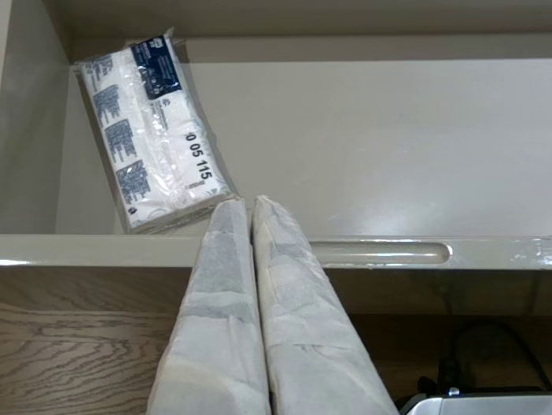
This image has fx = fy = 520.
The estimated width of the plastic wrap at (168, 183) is 3.9 inches.
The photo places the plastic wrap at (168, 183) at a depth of 19.3 inches.
